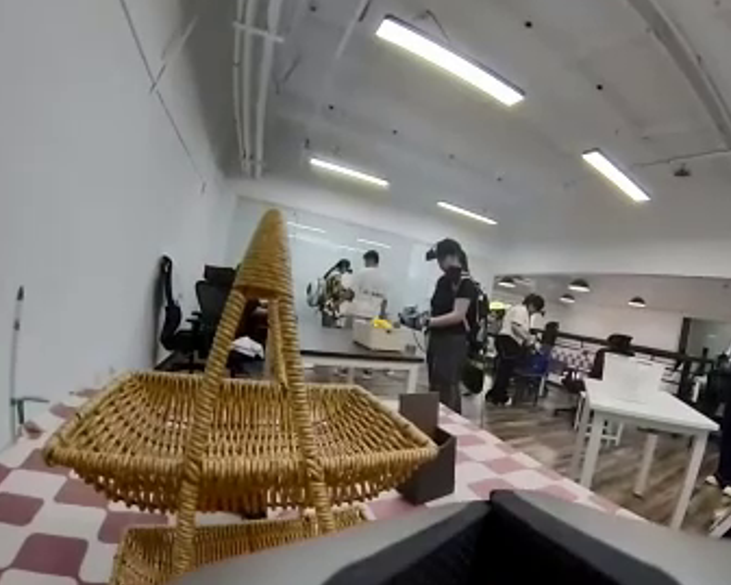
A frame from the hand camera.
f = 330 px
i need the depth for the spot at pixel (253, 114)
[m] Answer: 3.451 m
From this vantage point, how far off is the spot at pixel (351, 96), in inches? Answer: 164.1 in
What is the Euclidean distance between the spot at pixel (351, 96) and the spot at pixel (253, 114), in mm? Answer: 1364 mm
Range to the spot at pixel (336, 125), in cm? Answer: 490.5 cm
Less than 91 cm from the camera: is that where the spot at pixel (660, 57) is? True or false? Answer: false
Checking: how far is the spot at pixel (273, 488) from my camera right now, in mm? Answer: 148 mm
